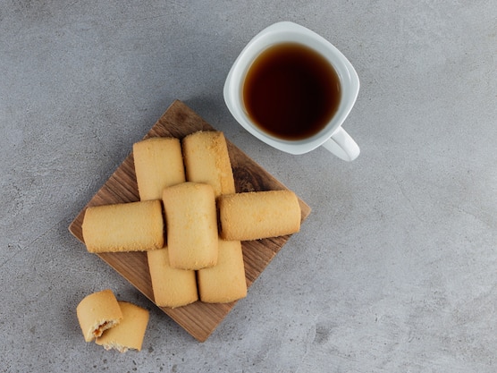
With the gripper opened to 1.9 in, will the dark tea in cup at [291, 91] fit between the fingers? Write 1 for yes and 0 for no.
0
check: width of the stack of cookies at [189, 220] < 3 in? Write 1 for yes and 0 for no.
0
Could you tell me whether the white ceramic cup at [336, 61] would fit into a gap 2.5 in wide? Write 1 for yes and 0 for no.
0
What's the actual width across the cup handle at [342, 146]?
0.7 in
